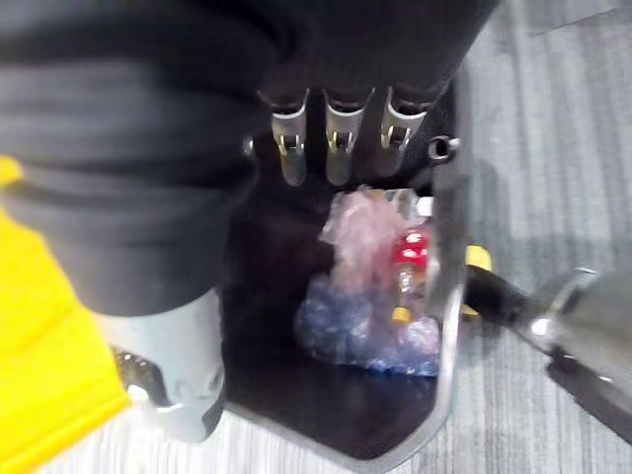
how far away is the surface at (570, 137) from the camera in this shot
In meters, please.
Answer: 0.512 meters.
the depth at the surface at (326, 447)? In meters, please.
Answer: 0.221 meters.
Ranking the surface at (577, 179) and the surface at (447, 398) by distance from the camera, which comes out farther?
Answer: The surface at (577, 179).
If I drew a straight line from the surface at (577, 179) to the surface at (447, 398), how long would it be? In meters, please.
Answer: 0.509 meters.
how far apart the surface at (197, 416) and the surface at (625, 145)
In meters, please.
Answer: 0.699 meters.
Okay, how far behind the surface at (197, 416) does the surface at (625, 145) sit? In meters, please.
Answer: 0.401 meters.
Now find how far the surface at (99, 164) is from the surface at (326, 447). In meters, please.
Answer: 0.243 meters.
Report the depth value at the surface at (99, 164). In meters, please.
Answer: 0.042 meters.
